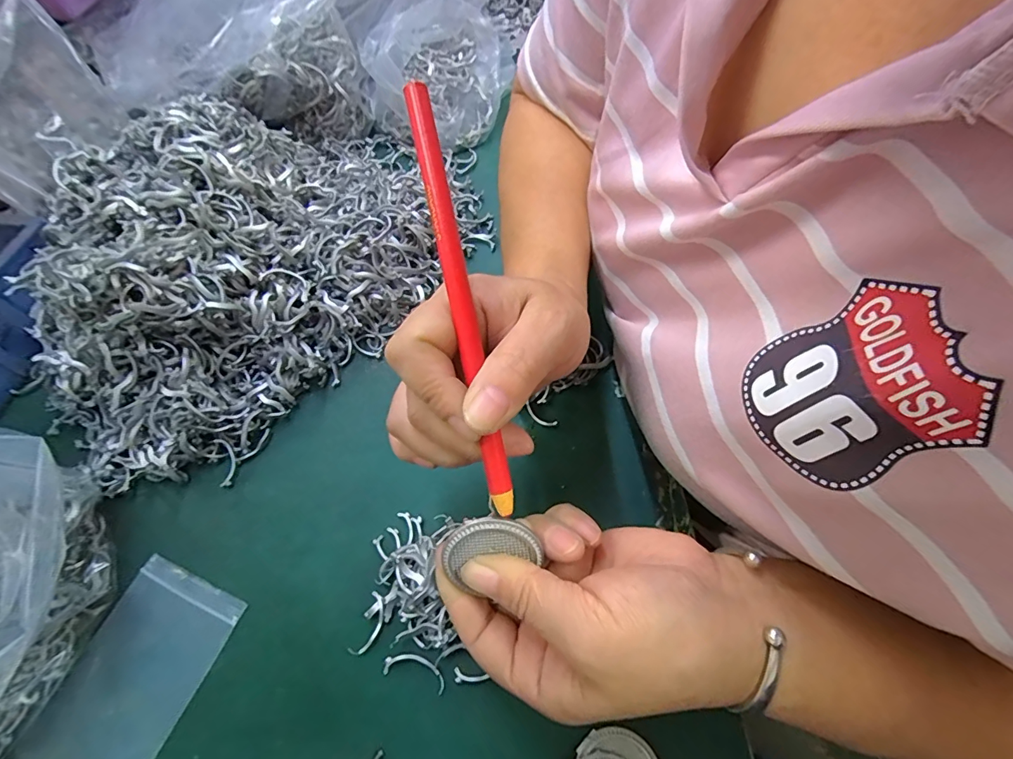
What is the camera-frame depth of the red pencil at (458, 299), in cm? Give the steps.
Edges: (414, 81), (507, 516)
True span across the line of sight ≈ 16.8 cm
Apparent span = √((507 - 414)² + (516 - 81)²) = 445 px
Focal length ≈ 450 px
Depth = focal length × true span / apparent span = 450 × 16.8 / 445 = 17.0 cm
